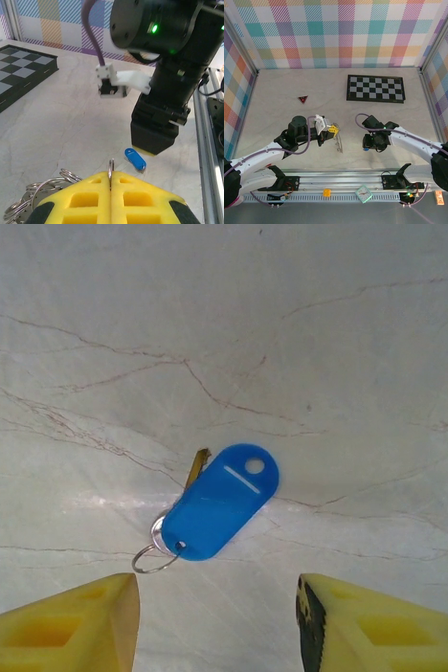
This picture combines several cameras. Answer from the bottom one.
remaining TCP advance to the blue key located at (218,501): 0.036 metres
